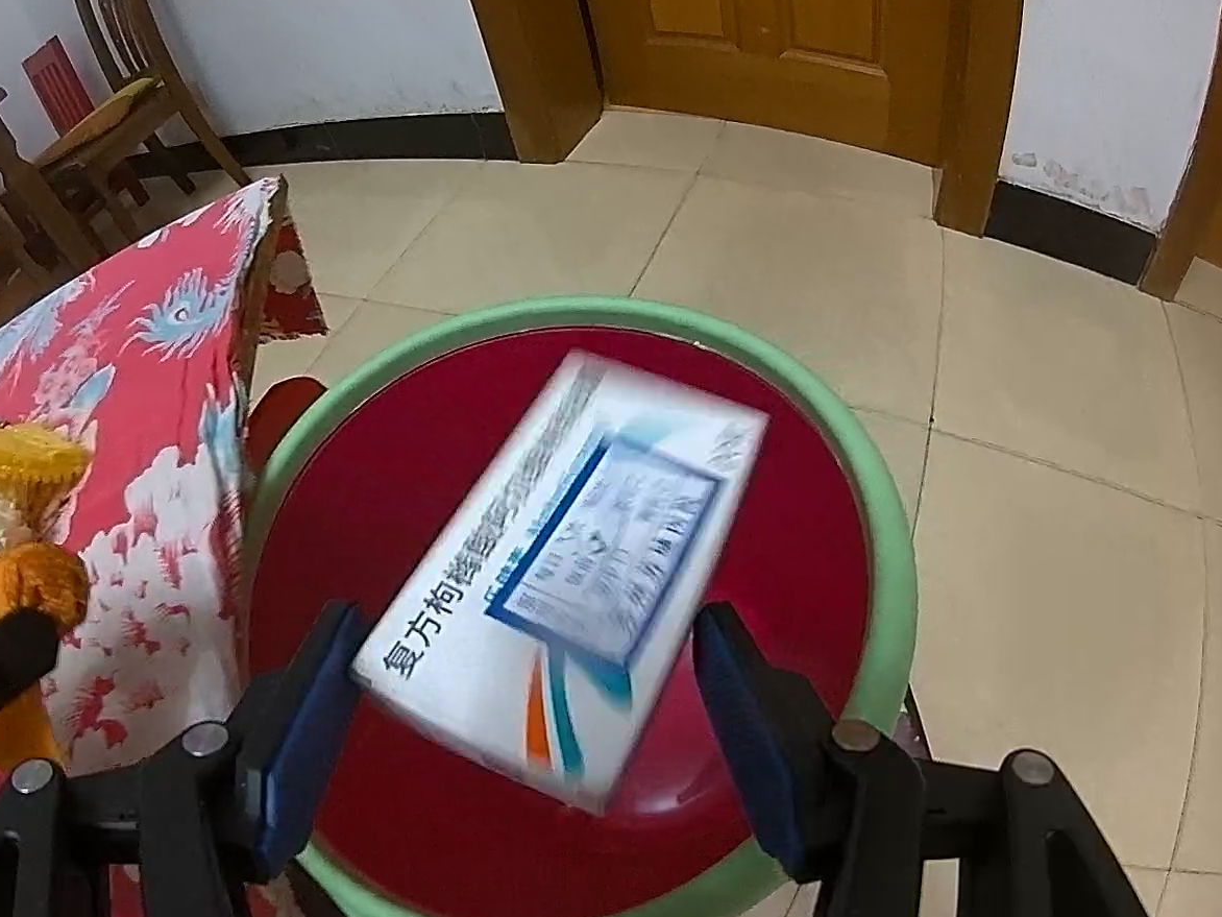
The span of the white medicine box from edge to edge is 46 millimeters.
